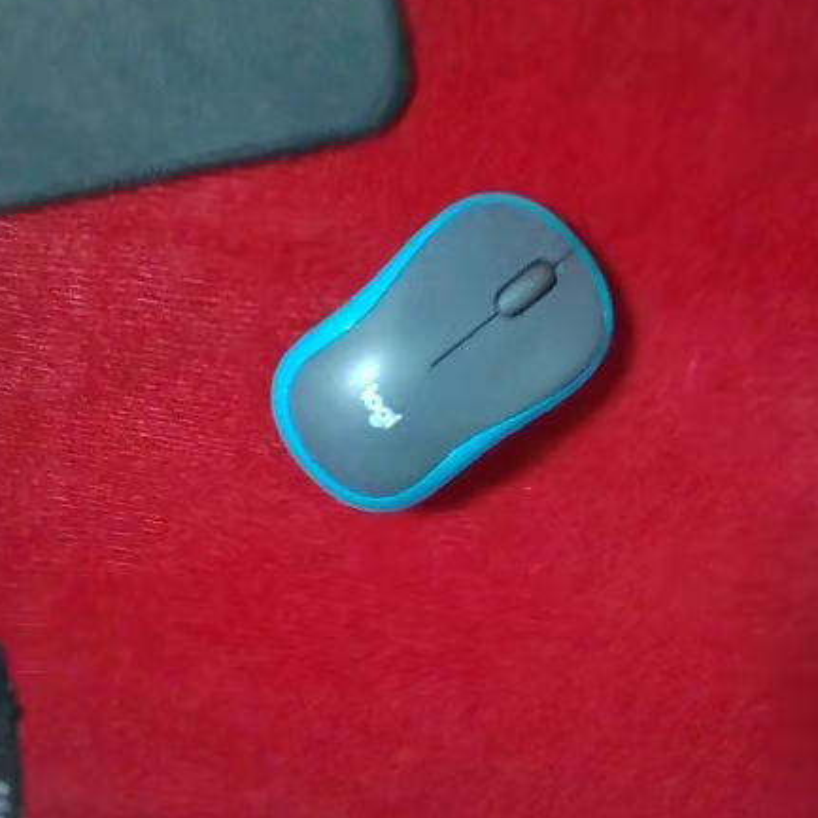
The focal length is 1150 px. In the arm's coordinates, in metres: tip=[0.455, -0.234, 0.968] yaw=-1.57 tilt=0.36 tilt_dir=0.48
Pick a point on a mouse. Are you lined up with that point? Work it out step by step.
Mouse: at (444, 352)
Where the gripper would land: (523, 475)
Offset right in the picture ≈ -0.019 m
Offset up in the picture ≈ 0.036 m
Picture right, in the arm's axes = (cos(yaw), sin(yaw)) = (cos(-1.57), sin(-1.57)) = (0.001, -1.000)
Picture up, in the arm's axes = (-sin(yaw), cos(yaw)) = (1.000, 0.001)
Move = offset right · picture right + offset up · picture up = -0.019 · (0.001, -1.000) + 0.036 · (1.000, 0.001) = (0.036, 0.019) m
Goal = tip + move = (0.455, -0.234) + (0.036, 0.019) = (0.491, -0.215) m
Distance to move = √(0.036² + 0.019²) = 0.041 m
Lined up (within 0.02 m)? 0.041 ≥ 0.02, so no
